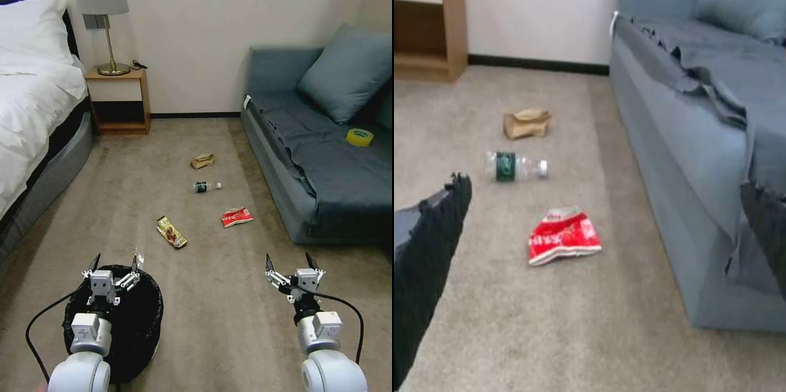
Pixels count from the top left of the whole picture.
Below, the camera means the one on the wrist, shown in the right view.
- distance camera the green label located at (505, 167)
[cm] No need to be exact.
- 91 cm
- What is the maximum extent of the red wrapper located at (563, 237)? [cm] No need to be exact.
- 16 cm
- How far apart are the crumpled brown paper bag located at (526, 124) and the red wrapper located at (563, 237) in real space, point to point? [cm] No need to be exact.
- 54 cm
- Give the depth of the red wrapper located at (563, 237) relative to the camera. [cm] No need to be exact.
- 73 cm
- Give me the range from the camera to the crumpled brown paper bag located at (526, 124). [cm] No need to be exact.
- 117 cm
